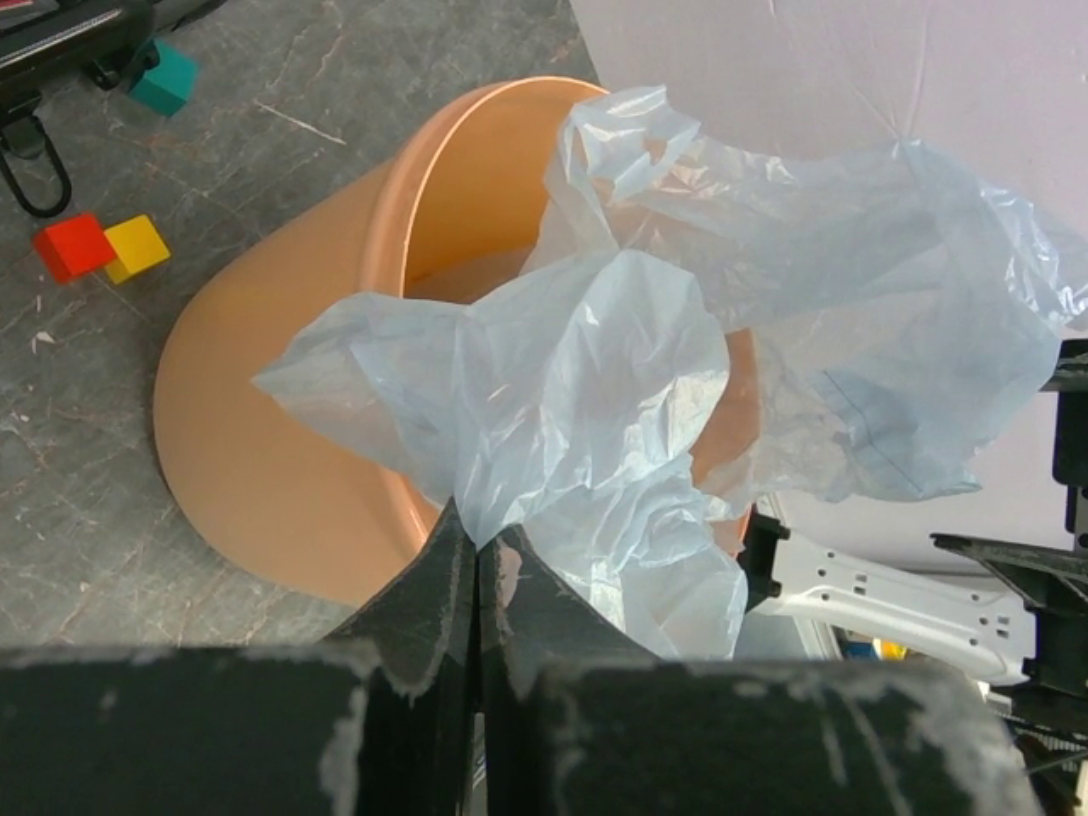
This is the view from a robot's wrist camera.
If detections are sorted by top-left-origin y in descending order, which comes first, the teal cube at (x=162, y=89) or the yellow block at (x=133, y=237)?
Answer:
The yellow block.
If the wrist turned the camera away from the teal cube at (x=162, y=89), would it be turning left or right?
Answer:
Right.
Would it be wrong to say the red block at (x=72, y=245) is in the right half of the picture?
Answer:
Yes.
